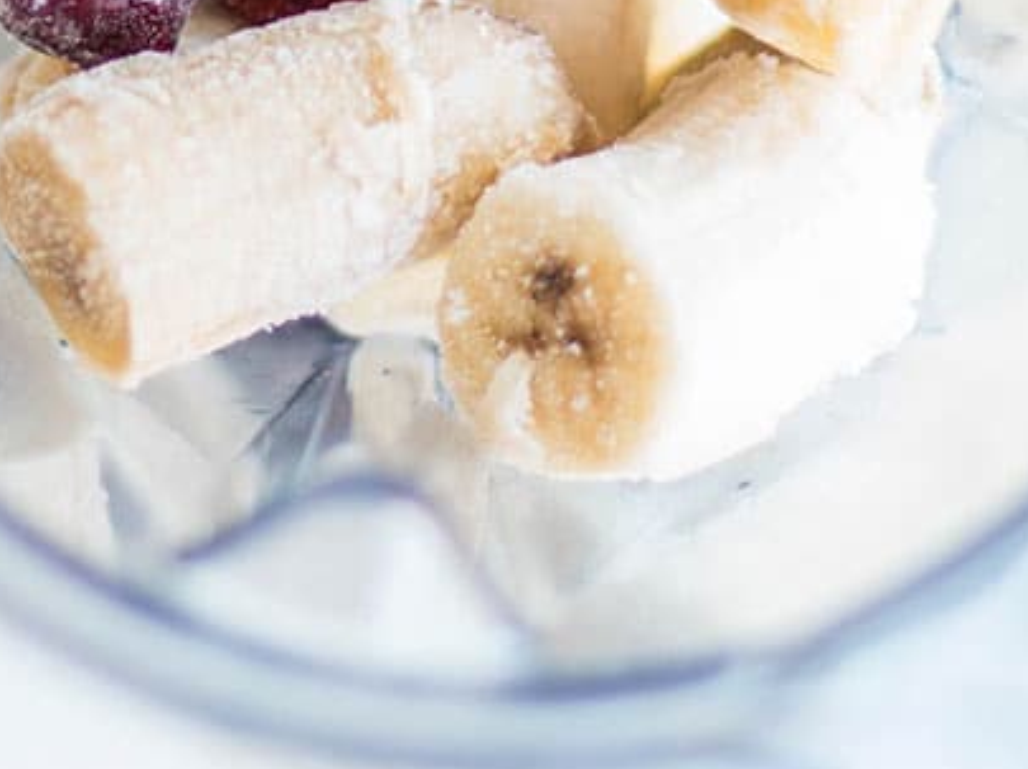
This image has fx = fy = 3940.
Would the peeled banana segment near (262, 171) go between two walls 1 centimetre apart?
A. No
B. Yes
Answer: A. No
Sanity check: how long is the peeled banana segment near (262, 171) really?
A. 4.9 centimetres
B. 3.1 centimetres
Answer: A. 4.9 centimetres
